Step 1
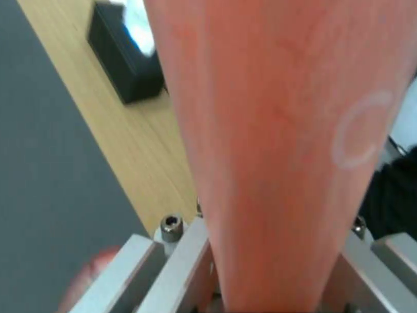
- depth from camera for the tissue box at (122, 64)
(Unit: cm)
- 61.1 centimetres.
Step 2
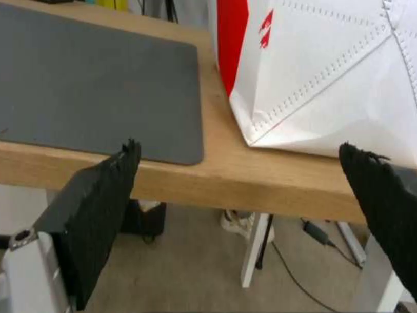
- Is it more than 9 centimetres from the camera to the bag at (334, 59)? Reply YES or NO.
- YES.
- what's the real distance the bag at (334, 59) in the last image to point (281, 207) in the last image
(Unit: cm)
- 10.3 centimetres.
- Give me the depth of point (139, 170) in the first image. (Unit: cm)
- 59.5 centimetres.
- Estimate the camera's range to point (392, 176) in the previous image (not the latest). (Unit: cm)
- 64.2 centimetres.
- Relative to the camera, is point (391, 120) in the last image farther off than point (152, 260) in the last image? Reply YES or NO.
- NO.
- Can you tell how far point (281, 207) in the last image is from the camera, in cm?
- 19.5 centimetres.
